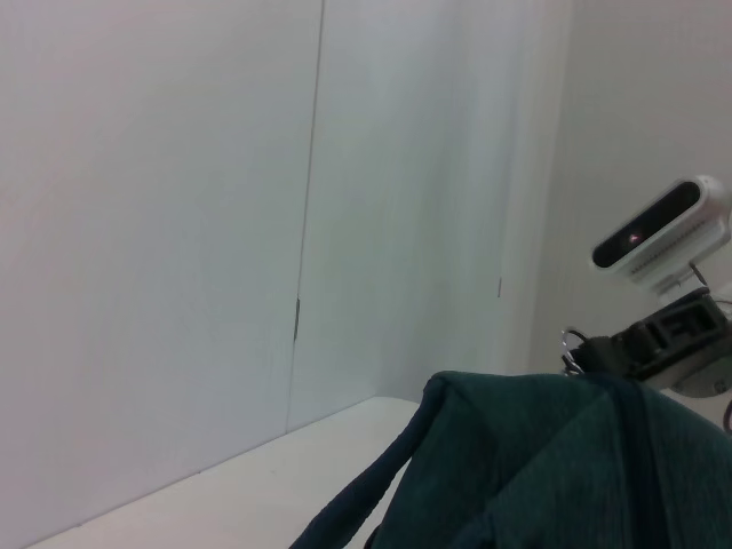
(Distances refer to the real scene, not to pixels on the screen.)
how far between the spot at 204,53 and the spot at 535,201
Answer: roughly 3.3 ft
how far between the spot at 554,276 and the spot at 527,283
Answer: roughly 0.3 ft
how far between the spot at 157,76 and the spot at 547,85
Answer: roughly 3.4 ft
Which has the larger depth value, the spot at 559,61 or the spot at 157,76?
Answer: the spot at 559,61
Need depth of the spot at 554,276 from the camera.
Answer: roughly 5.0 ft
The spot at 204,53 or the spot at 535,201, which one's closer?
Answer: the spot at 204,53
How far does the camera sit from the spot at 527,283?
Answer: roughly 4.8 ft
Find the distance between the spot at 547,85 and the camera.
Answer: roughly 4.5 ft
